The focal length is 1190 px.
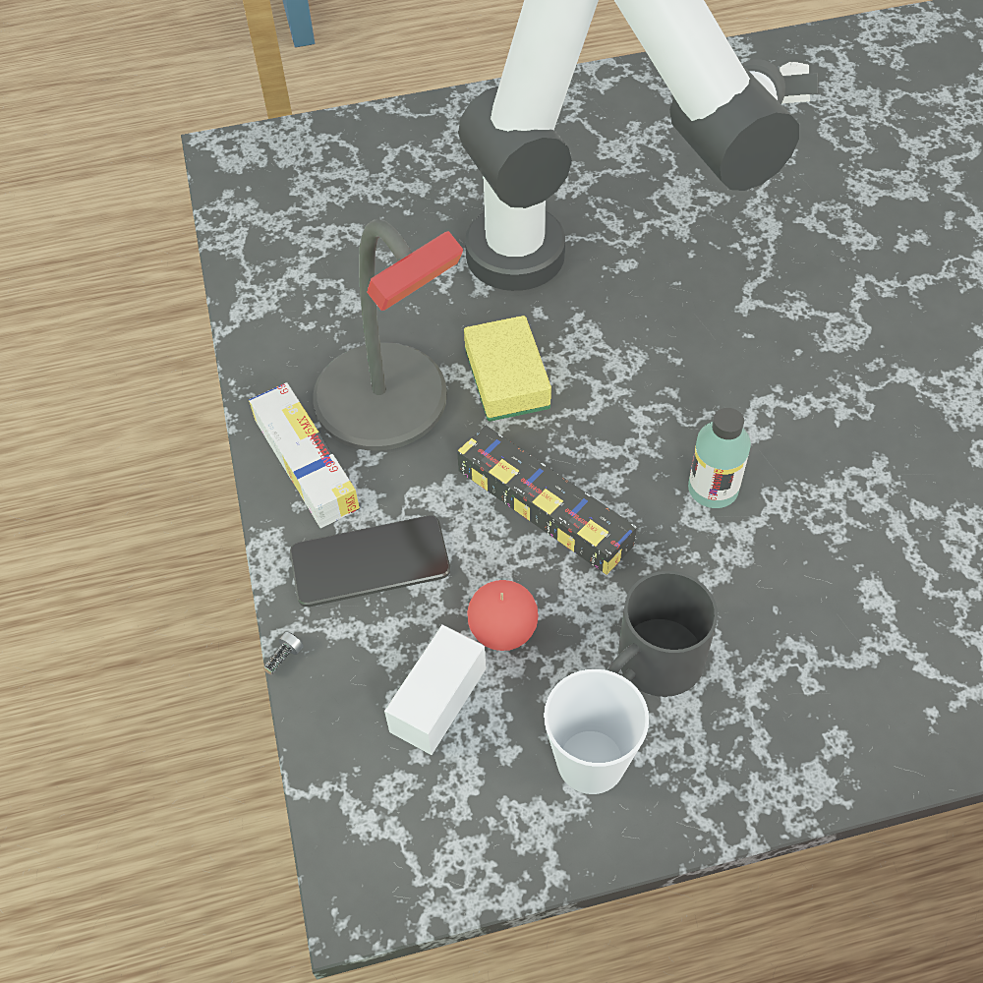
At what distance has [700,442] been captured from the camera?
3.904 feet

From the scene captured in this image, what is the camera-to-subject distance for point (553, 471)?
123.2 cm

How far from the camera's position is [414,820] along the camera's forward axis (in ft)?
3.493

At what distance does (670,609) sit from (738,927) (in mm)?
877

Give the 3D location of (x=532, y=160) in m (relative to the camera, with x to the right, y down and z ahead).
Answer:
(0.044, -0.357, 1.281)

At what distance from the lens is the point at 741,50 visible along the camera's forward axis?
168.3cm

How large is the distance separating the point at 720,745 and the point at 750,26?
249.4cm

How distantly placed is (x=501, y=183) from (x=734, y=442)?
0.384m

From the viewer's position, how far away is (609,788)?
3.523 feet

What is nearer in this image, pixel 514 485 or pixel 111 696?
pixel 514 485

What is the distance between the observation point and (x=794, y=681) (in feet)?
3.714

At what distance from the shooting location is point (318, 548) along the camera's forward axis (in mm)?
1220

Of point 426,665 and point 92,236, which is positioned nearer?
point 426,665

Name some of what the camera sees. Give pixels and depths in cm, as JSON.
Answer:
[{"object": "mug", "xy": [668, 625], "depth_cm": 116.5}, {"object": "bottle", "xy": [720, 460], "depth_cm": 117.9}]

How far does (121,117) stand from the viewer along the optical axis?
9.619ft

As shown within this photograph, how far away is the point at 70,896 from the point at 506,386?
1.152m

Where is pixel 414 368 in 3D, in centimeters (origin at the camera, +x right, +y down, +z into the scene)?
(-8.7, -13.9, 134.1)

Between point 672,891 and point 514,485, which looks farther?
point 672,891
